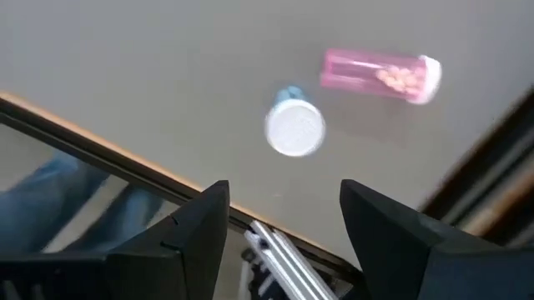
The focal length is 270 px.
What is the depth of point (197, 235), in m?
0.070
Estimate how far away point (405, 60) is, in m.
0.158
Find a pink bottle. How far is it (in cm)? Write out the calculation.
Position in the image: (403, 77)
Edges: (377, 94), (385, 55)
Span in the image = √((385 − 377)² + (94 − 55)²) = 40 px
Actual span ≈ 2.3 cm
Depth = focal length × actual span ÷ span in the image = 270 × 2.3 ÷ 40 = 15.5 cm
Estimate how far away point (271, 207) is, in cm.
20.8
